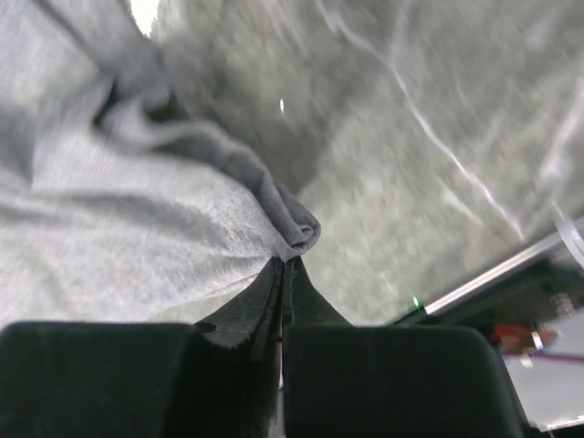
Operator: Let me know the depth of the point at x=102, y=17.
Robot: The depth of the point at x=102, y=17 is 101 mm.
Operator: Pick the farther one: the point at x=58, y=202 or the point at x=459, y=283.
Robot: Between the point at x=459, y=283 and the point at x=58, y=202, the one that lies farther from the camera is the point at x=459, y=283.
Operator: Quick one: the point at x=492, y=189 nearer the lens than the point at x=367, y=29? (yes/no)
Robot: no
Operator: Let me know whether the point at x=469, y=172 is farther from the camera than 400 mm. (yes/no)
Robot: no
Operator: Measure how far the point at x=492, y=189 and the point at x=367, y=29 are from each other.
Robot: The straight-line distance between the point at x=492, y=189 and the point at x=367, y=29 is 97 mm.
Operator: How far does the point at x=30, y=237 lie from the point of view of this shot?
Robot: Relative to the camera, the point at x=30, y=237 sits at a depth of 159 mm.
